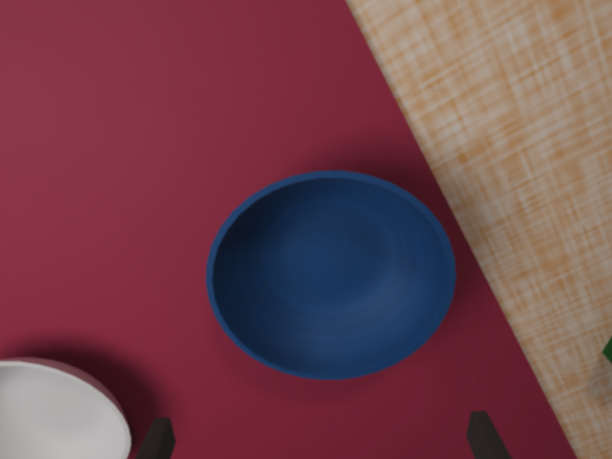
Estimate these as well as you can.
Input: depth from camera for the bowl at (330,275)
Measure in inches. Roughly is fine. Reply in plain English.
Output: The bowl at (330,275) appears at a camera distance of 9 inches.
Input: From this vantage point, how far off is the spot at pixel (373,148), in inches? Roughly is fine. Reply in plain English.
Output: From where the picture was taken, the spot at pixel (373,148) is about 8 inches away.
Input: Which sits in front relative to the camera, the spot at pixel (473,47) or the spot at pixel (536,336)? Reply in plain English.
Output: Between the spot at pixel (473,47) and the spot at pixel (536,336), the one closer to the camera is the spot at pixel (473,47).
